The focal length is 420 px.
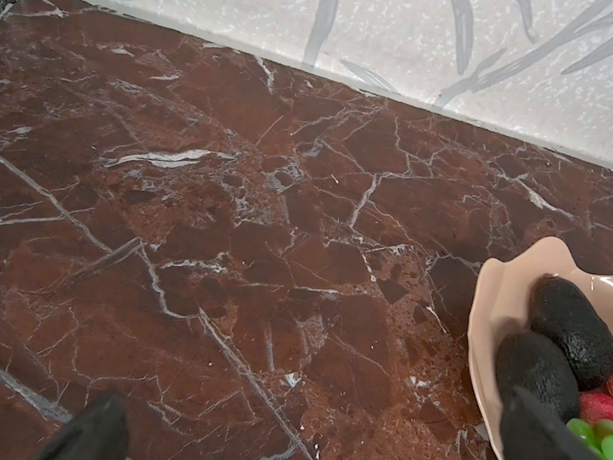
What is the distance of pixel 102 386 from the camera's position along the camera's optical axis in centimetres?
31.6

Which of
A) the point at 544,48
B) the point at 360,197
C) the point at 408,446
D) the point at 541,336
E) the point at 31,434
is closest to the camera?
the point at 31,434

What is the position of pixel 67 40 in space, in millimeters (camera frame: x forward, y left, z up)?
(452, 267, 199)

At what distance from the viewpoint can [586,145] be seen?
0.646 meters

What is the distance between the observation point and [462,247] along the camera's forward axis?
469 millimetres

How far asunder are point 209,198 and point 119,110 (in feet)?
0.441

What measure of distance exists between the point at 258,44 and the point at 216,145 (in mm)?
195

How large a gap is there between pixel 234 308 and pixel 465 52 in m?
0.433

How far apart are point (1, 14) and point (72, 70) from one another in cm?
10.9

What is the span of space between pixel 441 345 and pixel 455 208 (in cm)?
16.1

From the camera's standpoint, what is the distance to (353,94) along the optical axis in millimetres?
542

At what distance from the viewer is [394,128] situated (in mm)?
532

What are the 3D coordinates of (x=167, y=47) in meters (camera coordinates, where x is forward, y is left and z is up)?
(0.490, 0.169, 0.208)

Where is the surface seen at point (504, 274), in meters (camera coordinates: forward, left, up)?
(0.399, -0.186, -0.037)

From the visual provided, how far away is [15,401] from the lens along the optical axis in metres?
0.298

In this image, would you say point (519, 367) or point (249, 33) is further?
point (249, 33)

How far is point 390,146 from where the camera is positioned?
0.515m

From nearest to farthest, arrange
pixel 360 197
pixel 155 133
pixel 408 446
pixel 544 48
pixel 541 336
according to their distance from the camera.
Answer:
pixel 408 446
pixel 541 336
pixel 155 133
pixel 360 197
pixel 544 48

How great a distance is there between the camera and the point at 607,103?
584mm

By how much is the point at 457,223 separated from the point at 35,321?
1.355ft

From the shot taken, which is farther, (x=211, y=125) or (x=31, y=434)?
(x=211, y=125)

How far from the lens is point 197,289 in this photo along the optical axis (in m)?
0.366

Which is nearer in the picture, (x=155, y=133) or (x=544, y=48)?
(x=155, y=133)
